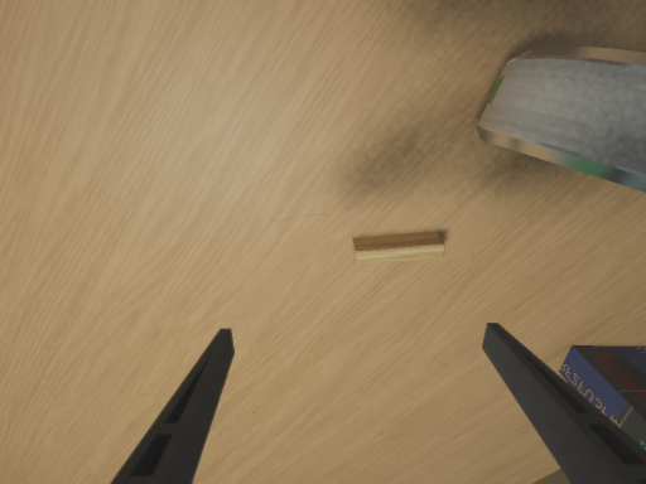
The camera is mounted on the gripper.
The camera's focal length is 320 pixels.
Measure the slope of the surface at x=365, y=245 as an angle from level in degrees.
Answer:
88°
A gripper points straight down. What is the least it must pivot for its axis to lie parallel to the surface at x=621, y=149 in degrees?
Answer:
62°
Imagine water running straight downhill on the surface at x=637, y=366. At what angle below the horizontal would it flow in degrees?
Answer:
90°
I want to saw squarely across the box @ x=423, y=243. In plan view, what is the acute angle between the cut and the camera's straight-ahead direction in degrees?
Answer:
5°
